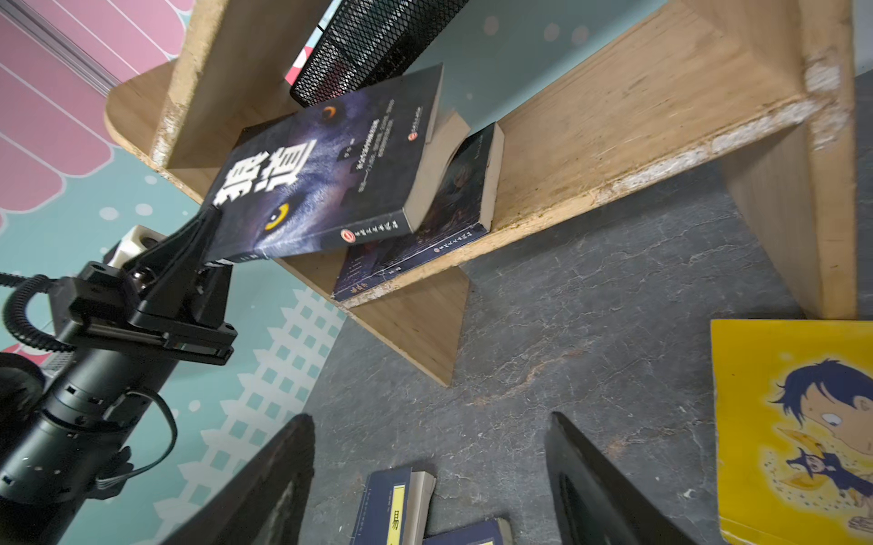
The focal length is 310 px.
[INFO] fingertip offset to the black book at <325, 180> (inches; count right and down and forward as positive): -3, -2, +5
[INFO] required gripper move to reach the cover at <380, 523> (inches; use signs: + is right and down and forward): -2, +14, +6
